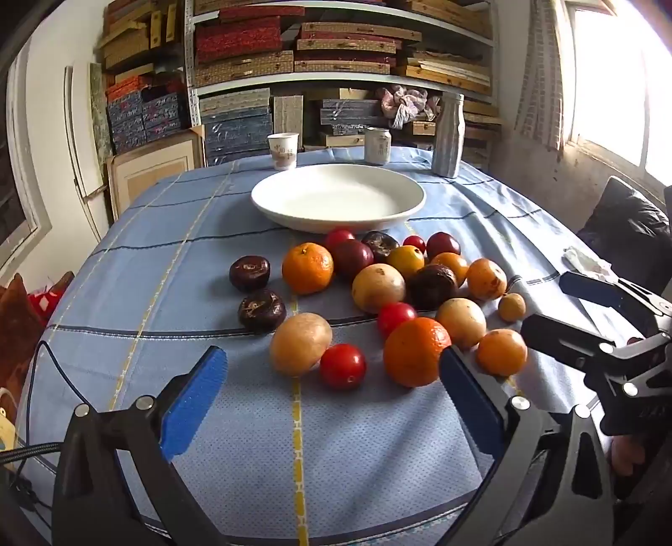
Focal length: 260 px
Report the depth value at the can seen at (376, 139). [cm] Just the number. 54.7
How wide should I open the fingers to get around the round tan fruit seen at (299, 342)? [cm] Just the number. 3.3
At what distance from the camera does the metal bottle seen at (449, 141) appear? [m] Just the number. 0.490
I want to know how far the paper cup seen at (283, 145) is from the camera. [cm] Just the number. 52.0
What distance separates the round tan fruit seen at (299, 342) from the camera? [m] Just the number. 0.155
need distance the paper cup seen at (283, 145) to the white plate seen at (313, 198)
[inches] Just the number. 8.5
